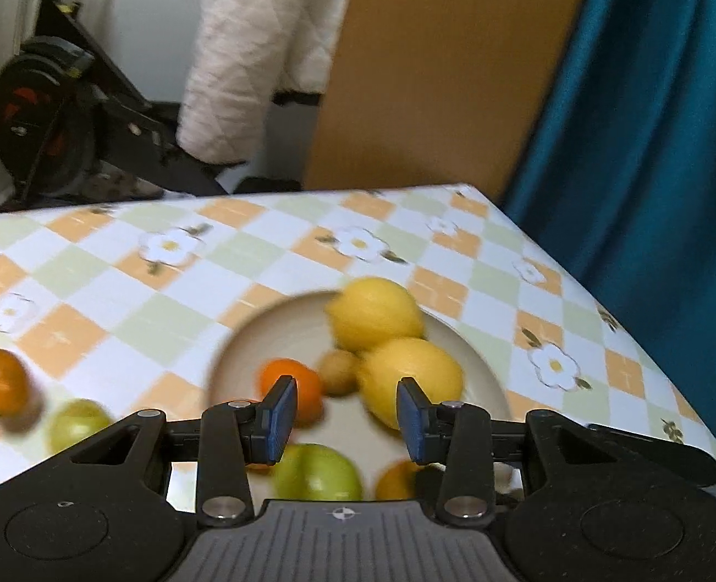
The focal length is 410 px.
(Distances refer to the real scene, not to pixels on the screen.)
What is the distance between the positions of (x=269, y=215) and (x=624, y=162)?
1.593ft

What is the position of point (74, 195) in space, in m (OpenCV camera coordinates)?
(-0.855, -0.289, 1.007)

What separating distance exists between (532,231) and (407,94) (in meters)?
0.29

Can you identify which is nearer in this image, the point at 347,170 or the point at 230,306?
the point at 230,306

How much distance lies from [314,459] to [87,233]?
29.8 cm

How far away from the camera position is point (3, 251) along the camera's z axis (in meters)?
0.27

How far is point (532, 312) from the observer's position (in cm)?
38.8

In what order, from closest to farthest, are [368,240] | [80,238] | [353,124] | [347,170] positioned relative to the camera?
[80,238] < [368,240] < [353,124] < [347,170]

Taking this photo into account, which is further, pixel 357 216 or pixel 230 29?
pixel 230 29

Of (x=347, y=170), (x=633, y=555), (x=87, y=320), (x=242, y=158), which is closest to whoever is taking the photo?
(x=633, y=555)

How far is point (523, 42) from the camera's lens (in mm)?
466

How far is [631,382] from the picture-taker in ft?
1.13

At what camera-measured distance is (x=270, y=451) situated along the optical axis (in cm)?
10.4

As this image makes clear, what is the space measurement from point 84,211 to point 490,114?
0.54 metres

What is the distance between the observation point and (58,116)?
31.61 inches

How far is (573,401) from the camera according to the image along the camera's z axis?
308mm

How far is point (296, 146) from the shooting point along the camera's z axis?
113.2 cm

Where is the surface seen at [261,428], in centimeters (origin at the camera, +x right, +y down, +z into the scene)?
(-2.6, 3.8, 10.7)

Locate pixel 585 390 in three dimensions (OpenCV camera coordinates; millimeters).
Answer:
(205, 89, 322)

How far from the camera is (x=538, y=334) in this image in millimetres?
364

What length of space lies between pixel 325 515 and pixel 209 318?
253 millimetres

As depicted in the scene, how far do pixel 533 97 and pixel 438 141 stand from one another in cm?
16.3
